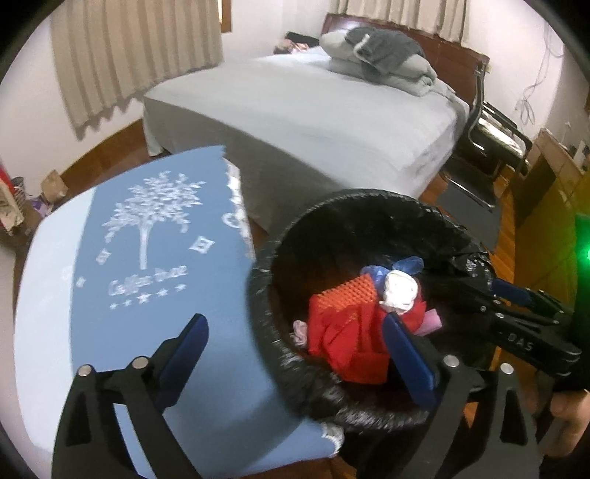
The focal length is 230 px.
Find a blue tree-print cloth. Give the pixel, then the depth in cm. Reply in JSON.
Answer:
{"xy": [148, 258], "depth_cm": 27.5}

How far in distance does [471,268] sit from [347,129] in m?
0.500

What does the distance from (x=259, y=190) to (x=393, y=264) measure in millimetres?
527

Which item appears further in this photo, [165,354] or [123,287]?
[123,287]

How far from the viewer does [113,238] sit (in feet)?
0.955

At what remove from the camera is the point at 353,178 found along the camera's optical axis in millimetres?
478

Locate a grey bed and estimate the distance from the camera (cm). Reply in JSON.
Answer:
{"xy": [313, 111], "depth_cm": 64.9}

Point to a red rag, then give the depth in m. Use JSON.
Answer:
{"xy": [347, 343], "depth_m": 0.300}

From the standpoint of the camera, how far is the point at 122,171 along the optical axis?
1.284m

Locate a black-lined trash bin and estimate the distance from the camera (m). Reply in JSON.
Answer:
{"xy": [372, 206], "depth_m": 0.341}

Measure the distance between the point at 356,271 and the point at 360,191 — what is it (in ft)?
0.451

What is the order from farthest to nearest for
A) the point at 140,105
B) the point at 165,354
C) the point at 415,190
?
1. the point at 140,105
2. the point at 415,190
3. the point at 165,354

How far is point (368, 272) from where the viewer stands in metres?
0.363

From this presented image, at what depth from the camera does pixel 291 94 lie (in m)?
0.764

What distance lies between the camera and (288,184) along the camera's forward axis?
620mm

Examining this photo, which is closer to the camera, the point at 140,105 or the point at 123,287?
the point at 123,287

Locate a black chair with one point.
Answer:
(494, 136)

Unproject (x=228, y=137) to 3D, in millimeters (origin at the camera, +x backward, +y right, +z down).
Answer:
(-687, -229, -393)

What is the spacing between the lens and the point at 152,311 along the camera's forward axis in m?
0.235

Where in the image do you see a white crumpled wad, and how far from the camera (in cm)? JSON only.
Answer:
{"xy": [400, 291], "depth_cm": 30.9}

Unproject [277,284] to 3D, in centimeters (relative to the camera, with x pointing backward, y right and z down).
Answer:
(-25.8, -2.0, 3.8)

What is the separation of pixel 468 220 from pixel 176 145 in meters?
1.757

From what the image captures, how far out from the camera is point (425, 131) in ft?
2.203
